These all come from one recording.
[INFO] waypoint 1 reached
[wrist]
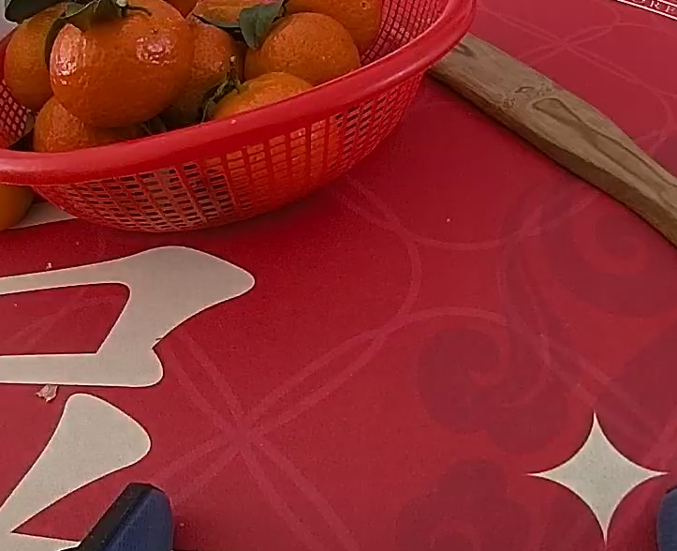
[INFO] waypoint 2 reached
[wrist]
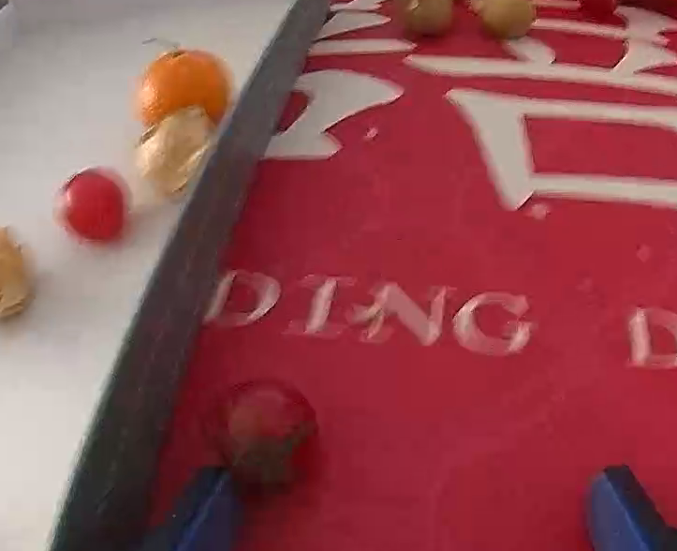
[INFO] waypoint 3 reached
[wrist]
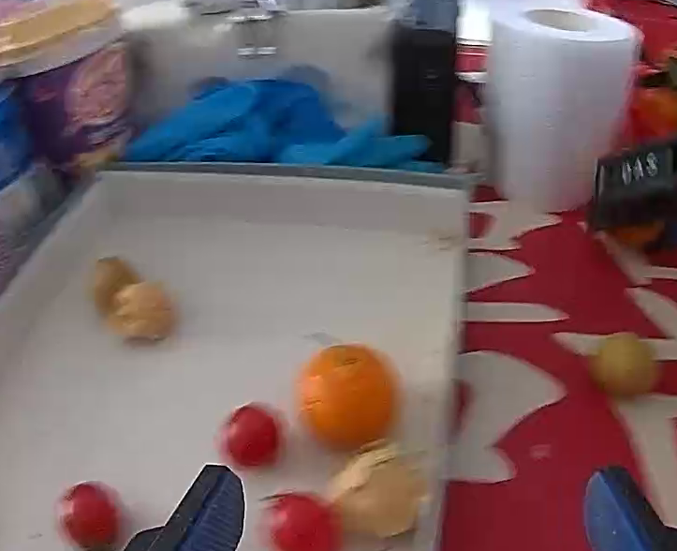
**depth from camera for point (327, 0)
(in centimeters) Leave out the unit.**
28.9

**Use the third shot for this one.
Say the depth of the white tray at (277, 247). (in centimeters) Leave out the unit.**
28.3

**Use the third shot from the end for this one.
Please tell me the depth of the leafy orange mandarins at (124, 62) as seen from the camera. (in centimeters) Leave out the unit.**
13.1

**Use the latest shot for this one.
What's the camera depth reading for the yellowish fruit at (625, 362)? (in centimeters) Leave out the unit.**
19.3

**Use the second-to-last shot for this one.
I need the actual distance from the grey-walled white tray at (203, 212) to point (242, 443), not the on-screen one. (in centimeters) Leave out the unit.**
6.1

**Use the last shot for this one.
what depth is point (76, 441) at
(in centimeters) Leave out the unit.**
20.5

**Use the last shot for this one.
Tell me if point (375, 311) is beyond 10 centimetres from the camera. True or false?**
True.

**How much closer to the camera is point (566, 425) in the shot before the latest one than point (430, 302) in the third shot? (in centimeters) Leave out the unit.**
12.3

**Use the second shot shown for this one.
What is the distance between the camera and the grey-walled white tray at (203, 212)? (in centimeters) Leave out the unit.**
14.5

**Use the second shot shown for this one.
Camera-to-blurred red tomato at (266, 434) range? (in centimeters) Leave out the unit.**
11.4

